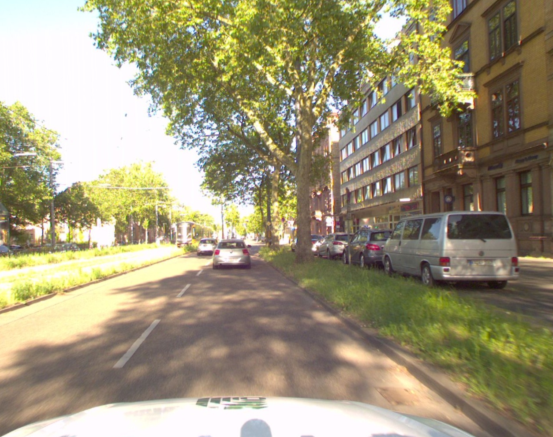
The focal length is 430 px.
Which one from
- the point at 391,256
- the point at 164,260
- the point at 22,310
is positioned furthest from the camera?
the point at 164,260

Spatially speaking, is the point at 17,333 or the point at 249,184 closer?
the point at 17,333

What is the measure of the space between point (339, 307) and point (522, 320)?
3343 millimetres

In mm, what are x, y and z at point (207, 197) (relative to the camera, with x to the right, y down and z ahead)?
(-10633, -3091, 63433)

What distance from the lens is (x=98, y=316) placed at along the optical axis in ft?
26.4

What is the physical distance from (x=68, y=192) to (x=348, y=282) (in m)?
58.7

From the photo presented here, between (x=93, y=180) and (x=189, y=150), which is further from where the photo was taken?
(x=93, y=180)

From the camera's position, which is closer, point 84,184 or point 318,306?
point 318,306

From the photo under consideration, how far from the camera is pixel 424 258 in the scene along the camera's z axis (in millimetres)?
10913

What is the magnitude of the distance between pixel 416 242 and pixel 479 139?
15177mm

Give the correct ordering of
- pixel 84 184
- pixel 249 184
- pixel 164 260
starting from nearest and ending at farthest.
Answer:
pixel 164 260
pixel 249 184
pixel 84 184

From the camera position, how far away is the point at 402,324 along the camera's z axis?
6.09 metres

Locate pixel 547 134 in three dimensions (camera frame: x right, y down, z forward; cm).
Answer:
(1095, -337, 1924)

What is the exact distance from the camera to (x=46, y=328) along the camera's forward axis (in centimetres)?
694

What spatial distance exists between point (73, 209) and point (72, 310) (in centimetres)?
4970

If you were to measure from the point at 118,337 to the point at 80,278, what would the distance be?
808 centimetres

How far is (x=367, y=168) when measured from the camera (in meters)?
44.1

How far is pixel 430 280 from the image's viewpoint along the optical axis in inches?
415

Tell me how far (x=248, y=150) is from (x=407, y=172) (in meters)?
13.4

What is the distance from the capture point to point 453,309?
6.74 metres

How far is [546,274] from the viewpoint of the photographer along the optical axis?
14009 millimetres

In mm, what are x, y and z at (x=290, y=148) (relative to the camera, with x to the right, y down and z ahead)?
(924, -5713, 36294)

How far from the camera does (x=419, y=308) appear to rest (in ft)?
22.6
